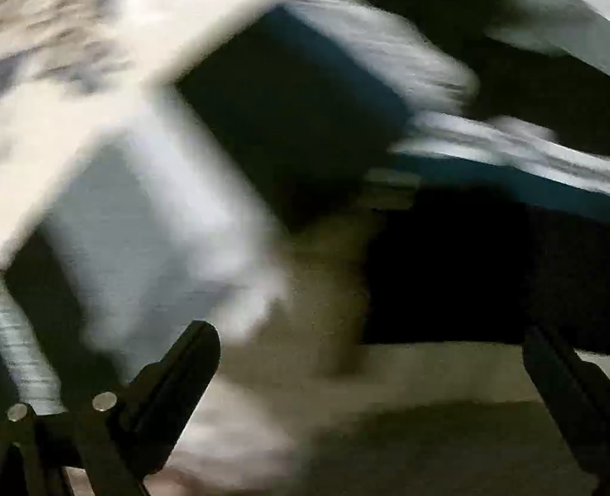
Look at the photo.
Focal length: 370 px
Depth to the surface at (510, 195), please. roughly 14.8 centimeters
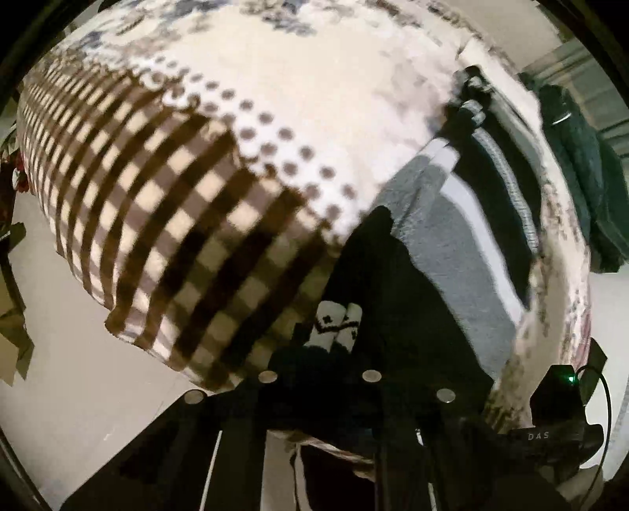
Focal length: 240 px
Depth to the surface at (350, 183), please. roughly 14.9 centimeters
